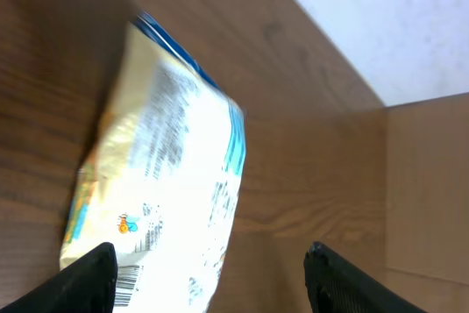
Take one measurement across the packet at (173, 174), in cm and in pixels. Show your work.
Actual size ~ 11.1 cm
Edge pixels: (88, 155), (239, 190)
Size in the image = sqrt((239 - 88)**2 + (190 - 155)**2) = 155 px
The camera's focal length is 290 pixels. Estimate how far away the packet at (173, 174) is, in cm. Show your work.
Distance from the camera = focal length * actual size / size in the image = 290 * 11.1 / 155 = 20.8 cm
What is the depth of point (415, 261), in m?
0.63
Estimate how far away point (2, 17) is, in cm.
16.9
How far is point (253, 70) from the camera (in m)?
0.34
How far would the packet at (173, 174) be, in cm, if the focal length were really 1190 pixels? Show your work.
Distance from the camera = focal length * actual size / size in the image = 1190 * 11.1 / 155 = 85.2 cm
